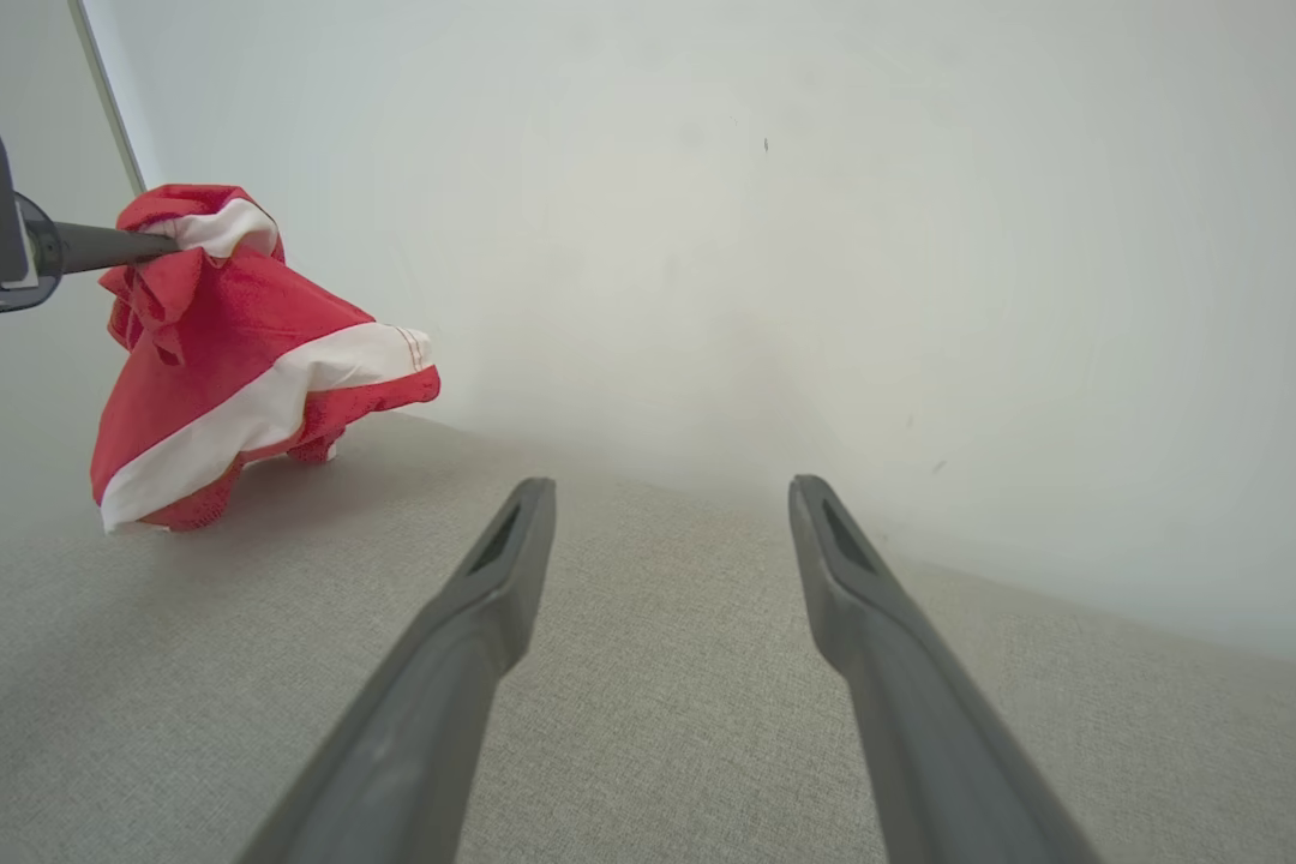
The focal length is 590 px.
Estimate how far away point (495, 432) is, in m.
0.718
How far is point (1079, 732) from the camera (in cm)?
27.1
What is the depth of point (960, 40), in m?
0.370
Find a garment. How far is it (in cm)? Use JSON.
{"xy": [262, 364], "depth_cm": 32.8}
